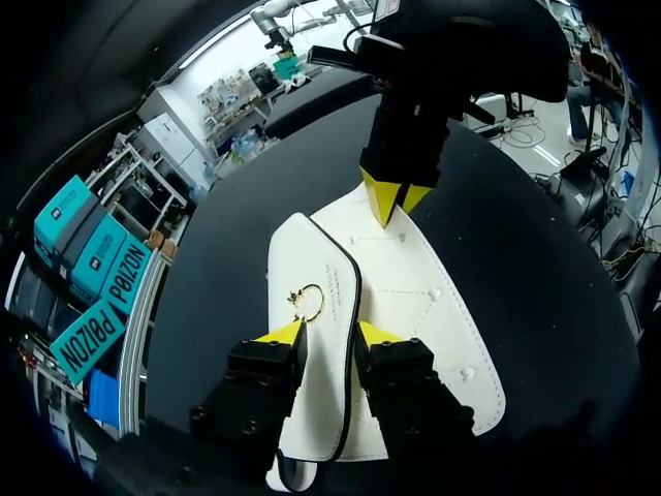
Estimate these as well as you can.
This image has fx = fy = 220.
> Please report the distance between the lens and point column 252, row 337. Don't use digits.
Twenty-one centimetres.
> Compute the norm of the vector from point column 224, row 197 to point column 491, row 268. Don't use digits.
Fifty-eight centimetres.
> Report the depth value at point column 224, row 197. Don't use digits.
Fifty-two centimetres.
